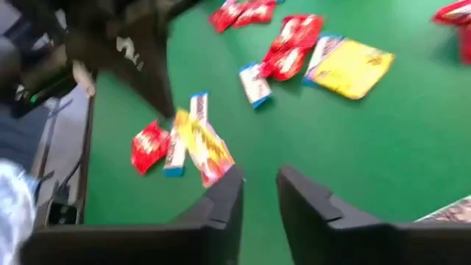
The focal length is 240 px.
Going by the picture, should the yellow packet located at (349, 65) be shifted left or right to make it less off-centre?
left

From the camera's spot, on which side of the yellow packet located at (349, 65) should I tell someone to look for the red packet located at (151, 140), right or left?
left

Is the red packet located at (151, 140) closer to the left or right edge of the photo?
left

